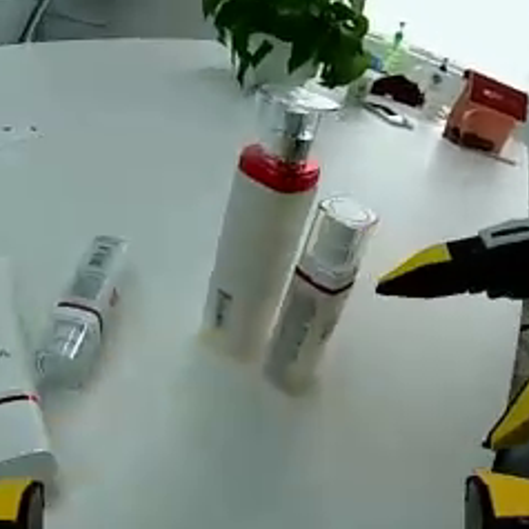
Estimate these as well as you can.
farther of the small bottle at (x=323, y=281) and the potted plant at (x=287, y=27) = The potted plant.
the small bottle at (x=323, y=281) span across = 0.033 m.
